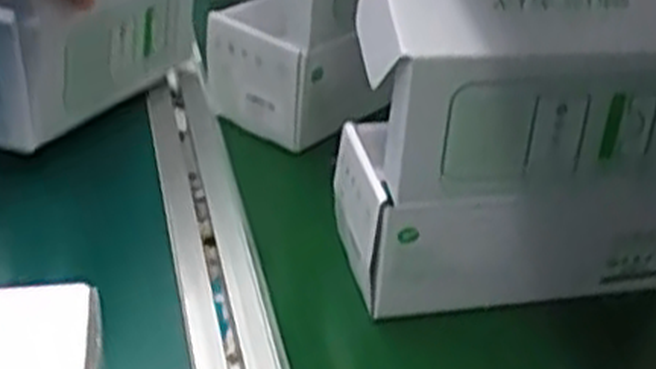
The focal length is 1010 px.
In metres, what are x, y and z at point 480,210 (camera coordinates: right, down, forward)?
(0.078, 0.013, 0.515)

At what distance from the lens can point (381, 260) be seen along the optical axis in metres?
0.516

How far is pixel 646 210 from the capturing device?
532mm

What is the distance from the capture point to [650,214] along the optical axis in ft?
1.753

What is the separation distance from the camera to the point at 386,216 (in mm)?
501

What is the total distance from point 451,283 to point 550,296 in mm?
64

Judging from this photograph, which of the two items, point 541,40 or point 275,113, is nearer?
point 541,40

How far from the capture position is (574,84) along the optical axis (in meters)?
0.483

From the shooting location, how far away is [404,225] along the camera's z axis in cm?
50.7

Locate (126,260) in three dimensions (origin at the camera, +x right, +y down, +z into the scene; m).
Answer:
(-0.133, 0.050, 0.681)

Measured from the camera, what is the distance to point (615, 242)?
1.785 feet

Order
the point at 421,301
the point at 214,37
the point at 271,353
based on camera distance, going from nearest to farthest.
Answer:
the point at 271,353, the point at 421,301, the point at 214,37

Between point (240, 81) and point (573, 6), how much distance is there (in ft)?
0.824

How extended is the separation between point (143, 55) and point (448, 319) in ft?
0.880

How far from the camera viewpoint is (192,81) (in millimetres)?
776

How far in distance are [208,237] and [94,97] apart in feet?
0.453

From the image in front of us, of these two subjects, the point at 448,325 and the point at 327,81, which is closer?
the point at 448,325

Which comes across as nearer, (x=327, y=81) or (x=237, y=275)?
(x=237, y=275)

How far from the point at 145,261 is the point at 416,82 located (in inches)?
10.96

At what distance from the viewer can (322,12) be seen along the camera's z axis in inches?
24.29

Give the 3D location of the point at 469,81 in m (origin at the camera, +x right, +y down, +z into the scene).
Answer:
(0.066, -0.048, 0.464)

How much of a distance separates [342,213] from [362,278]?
0.047 meters

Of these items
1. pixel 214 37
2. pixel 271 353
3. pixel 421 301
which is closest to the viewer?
pixel 271 353
